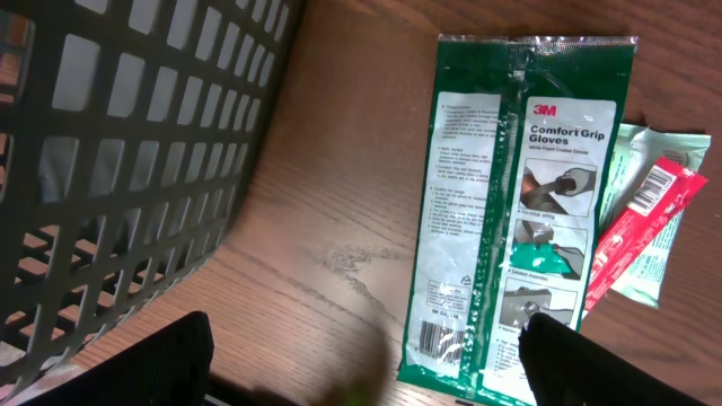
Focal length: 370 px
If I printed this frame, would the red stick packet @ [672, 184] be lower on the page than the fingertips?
no
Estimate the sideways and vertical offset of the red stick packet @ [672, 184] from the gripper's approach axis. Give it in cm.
right 20.8 cm / down 2.3 cm
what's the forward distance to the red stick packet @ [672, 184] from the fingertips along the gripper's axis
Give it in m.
about 0.154 m
